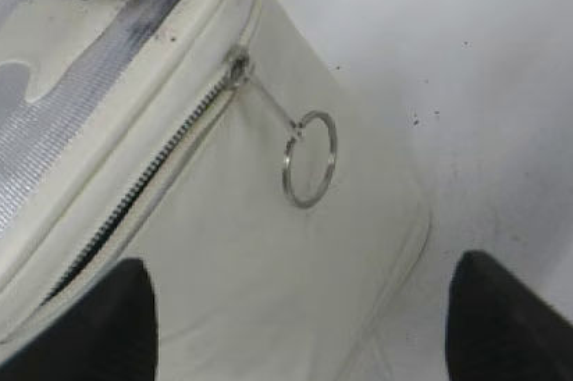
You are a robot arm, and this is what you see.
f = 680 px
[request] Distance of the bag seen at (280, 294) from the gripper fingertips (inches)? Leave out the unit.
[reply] 4.9
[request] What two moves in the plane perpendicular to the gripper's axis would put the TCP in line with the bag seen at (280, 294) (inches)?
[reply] 0.2 left; 2.7 down
